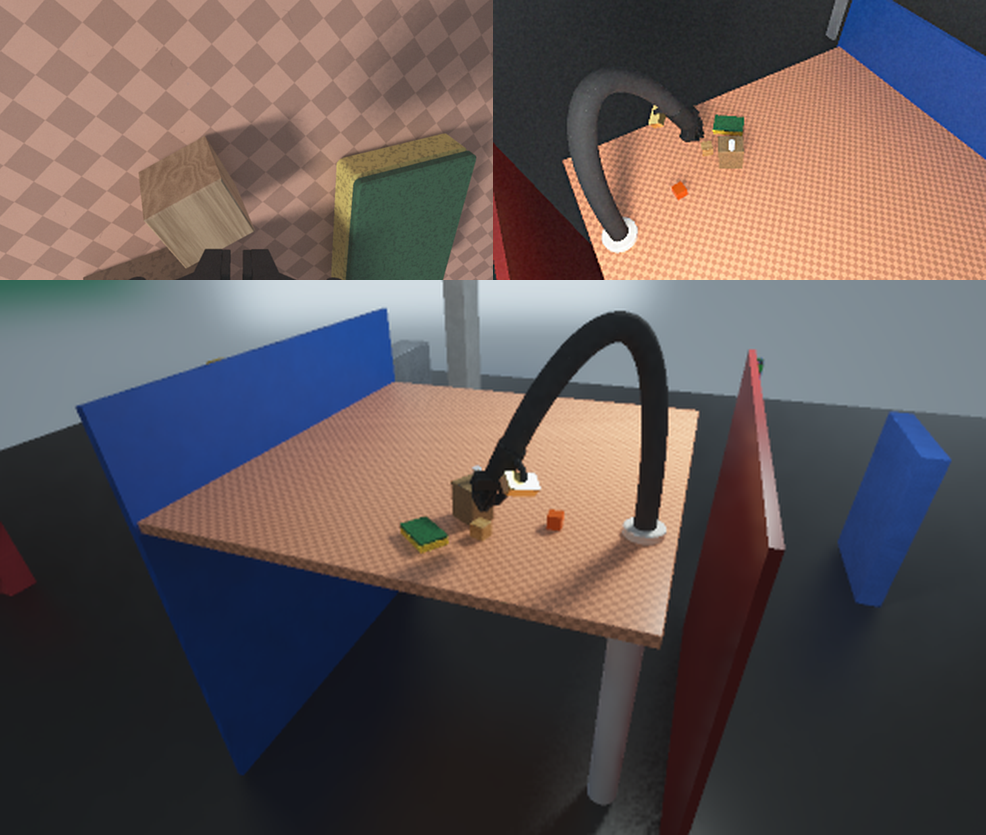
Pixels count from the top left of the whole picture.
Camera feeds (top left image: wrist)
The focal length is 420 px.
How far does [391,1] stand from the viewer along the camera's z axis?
17.8cm

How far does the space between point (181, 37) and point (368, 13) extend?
8.0 cm

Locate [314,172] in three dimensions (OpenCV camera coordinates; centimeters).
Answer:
(3.5, 1.7, 21.5)

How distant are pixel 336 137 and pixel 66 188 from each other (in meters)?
0.128

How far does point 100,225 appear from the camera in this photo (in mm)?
195

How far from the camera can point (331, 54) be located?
0.183 metres

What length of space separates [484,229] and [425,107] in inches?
5.03

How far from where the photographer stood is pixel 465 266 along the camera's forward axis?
30.3 cm

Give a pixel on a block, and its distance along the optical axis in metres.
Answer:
(193,202), 0.160 metres

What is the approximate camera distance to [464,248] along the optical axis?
29.1cm

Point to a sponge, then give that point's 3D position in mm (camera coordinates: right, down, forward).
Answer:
(399, 216), at (78, 39, 214)

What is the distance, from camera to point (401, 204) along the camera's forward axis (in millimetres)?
210

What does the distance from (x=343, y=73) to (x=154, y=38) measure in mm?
85

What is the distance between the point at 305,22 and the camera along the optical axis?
0.565ft

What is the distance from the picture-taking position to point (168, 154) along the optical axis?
18.6 cm

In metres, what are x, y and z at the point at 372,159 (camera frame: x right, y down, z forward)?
(0.064, 0.010, 0.210)
